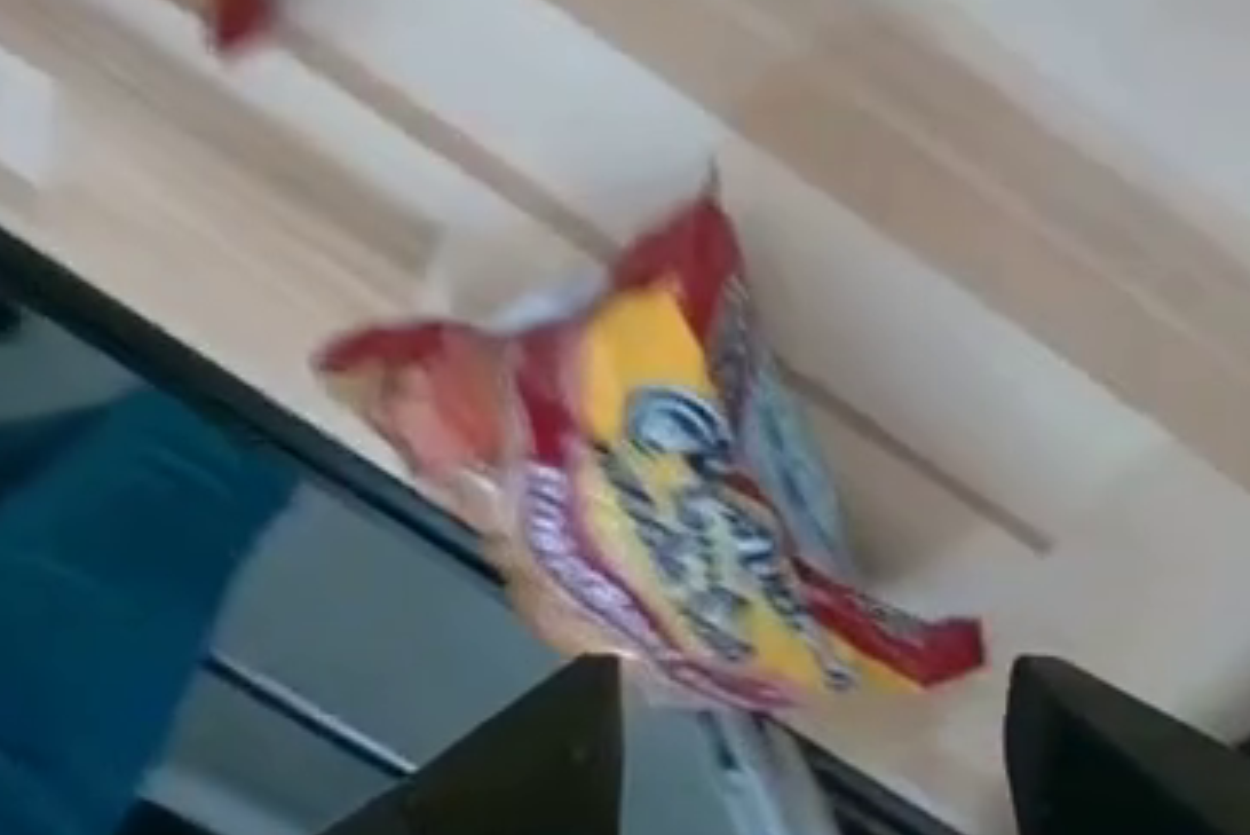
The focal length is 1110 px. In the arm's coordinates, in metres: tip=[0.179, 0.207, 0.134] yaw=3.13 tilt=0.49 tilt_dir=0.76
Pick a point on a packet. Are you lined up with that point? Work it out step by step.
Packet: pixel (592, 420)
Going straight down, the gripper lands at: (1027, 194)
Error right in the image: about -0.067 m
Error up in the image: about -0.035 m
Image right, in the arm's axes = (cos(yaw), sin(yaw)) = (cos(3.13), sin(3.13)) = (-1.000, 0.012)
Image up, in the arm's axes = (-sin(yaw), cos(yaw)) = (-0.012, -1.000)
Move = error right * image right + error up * image up = -0.067 * (-1.000, 0.012) + (-0.035) * (-0.012, -1.000) = (0.067, 0.034) m
New position = tip + move = (0.179, 0.207) + (0.067, 0.034) = (0.246, 0.241) m
Length of the move = sqrt(0.067^2 + 0.034^2) = 0.075 m
Lined up (within 0.02 m)? 0.075 >= 0.02, so no
